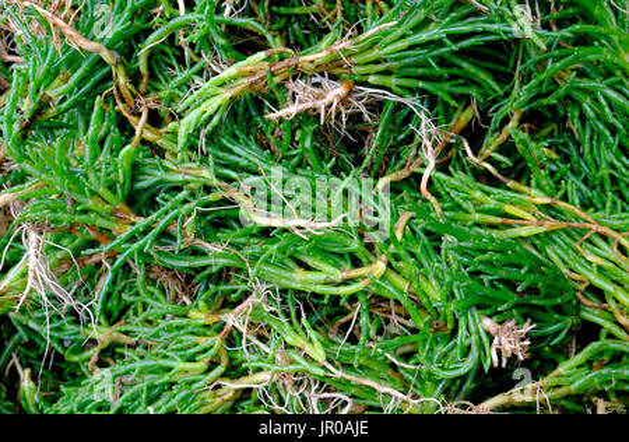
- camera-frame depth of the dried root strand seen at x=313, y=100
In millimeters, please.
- 434 millimeters
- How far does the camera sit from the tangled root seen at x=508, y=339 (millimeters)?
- 409 millimeters
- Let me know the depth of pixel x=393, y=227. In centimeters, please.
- 43.4 centimeters
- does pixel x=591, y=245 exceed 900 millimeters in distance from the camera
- No
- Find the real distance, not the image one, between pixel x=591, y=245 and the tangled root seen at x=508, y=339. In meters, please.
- 0.067 meters
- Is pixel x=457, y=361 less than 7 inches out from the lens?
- No
